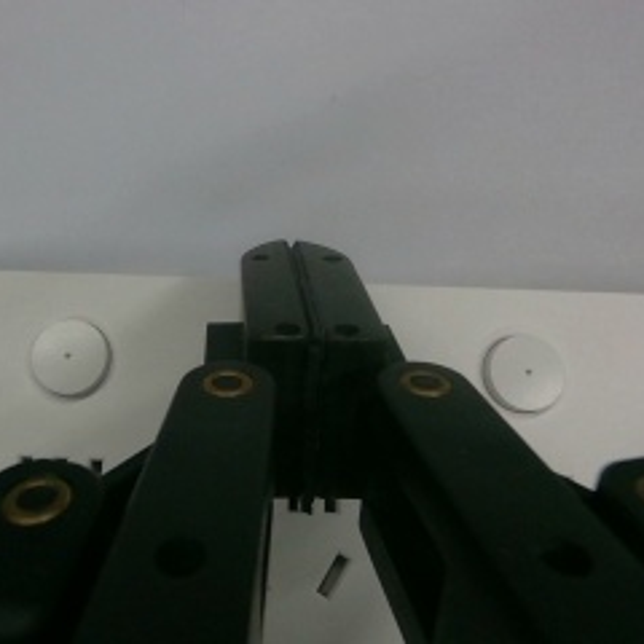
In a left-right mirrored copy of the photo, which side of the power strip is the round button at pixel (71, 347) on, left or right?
right
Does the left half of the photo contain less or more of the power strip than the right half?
less
